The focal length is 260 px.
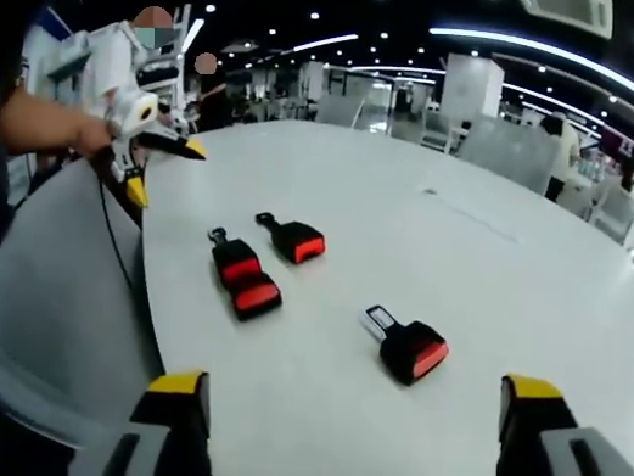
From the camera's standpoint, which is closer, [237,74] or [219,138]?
[219,138]

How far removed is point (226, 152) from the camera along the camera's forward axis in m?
0.920

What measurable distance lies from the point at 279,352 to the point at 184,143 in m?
0.316

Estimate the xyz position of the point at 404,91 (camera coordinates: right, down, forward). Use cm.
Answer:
(179.0, -323.9, 472.6)

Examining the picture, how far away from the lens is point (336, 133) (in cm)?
130.4

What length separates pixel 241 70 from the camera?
5.293 metres

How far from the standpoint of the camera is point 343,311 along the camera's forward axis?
0.265 metres

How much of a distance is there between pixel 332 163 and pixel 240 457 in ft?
2.440

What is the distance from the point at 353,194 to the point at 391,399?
43.4cm

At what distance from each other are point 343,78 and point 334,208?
5919 mm

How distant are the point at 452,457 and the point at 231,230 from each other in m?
0.417

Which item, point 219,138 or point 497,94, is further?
point 497,94

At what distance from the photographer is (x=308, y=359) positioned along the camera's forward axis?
214 mm

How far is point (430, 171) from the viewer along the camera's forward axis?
77.3 cm

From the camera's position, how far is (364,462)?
132mm

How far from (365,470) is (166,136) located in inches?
18.12

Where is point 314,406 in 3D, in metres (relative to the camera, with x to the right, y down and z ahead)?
(-0.005, 0.134, 0.175)

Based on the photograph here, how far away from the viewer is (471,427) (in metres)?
0.142

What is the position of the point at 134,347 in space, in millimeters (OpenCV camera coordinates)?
(-199, 108, 205)

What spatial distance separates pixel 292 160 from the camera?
78.7 cm

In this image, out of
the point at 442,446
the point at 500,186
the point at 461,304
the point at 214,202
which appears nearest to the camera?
the point at 442,446

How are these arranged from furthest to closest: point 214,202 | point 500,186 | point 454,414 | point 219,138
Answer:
point 219,138, point 500,186, point 214,202, point 454,414

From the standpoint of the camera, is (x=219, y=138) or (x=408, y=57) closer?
(x=219, y=138)
